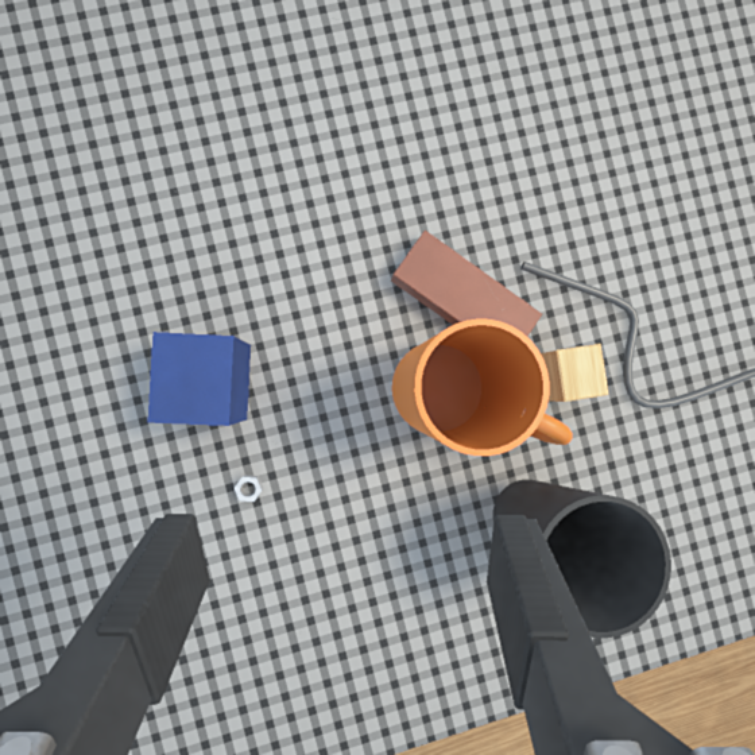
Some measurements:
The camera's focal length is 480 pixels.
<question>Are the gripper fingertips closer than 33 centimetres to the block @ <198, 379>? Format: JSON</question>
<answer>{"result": true}</answer>
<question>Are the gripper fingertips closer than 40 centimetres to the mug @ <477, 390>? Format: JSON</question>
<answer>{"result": true}</answer>
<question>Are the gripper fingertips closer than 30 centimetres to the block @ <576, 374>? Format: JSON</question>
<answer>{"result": true}</answer>
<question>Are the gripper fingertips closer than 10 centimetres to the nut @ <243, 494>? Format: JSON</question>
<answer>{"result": false}</answer>
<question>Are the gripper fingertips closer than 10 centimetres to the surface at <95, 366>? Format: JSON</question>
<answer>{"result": false}</answer>
